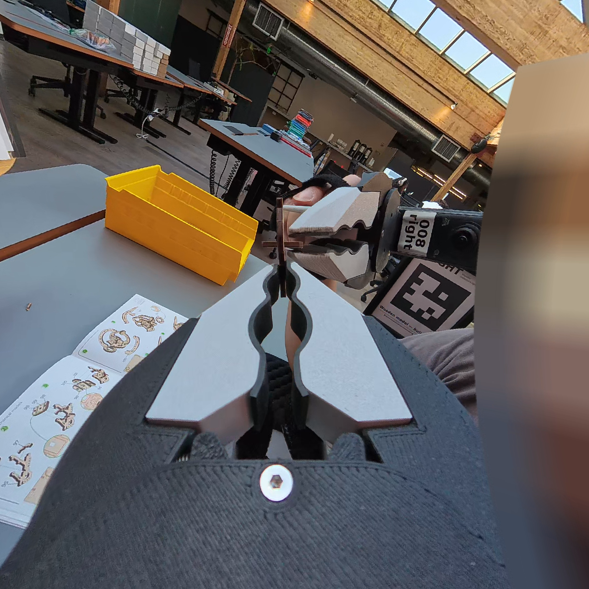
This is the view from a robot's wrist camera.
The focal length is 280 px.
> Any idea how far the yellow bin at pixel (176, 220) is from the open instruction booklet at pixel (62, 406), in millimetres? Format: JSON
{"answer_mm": 352}
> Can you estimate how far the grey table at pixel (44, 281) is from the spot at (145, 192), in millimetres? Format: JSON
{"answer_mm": 345}
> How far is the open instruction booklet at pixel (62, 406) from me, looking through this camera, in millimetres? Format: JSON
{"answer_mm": 280}
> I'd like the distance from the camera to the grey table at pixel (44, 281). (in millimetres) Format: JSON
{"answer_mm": 388}
